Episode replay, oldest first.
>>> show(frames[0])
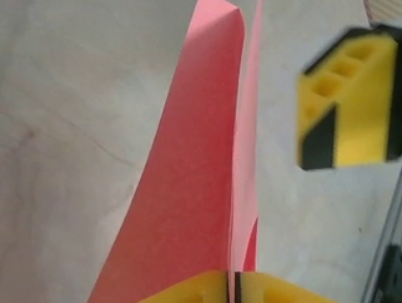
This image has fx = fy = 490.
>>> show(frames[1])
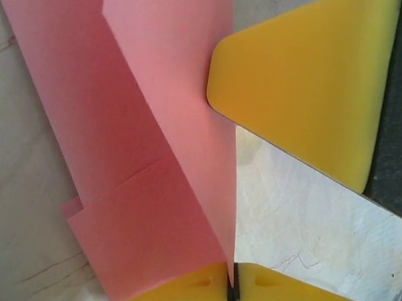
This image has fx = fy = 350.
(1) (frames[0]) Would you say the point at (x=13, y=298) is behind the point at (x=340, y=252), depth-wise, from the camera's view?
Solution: No.
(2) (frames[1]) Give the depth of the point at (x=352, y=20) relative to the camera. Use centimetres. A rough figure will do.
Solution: The point at (x=352, y=20) appears at a camera distance of 5 centimeters.
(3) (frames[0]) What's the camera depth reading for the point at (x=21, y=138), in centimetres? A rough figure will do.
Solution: The point at (x=21, y=138) sits 18 centimeters from the camera.
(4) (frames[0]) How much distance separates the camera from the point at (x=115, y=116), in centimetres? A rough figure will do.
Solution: The estimated depth of the point at (x=115, y=116) from the camera is 22 centimeters.
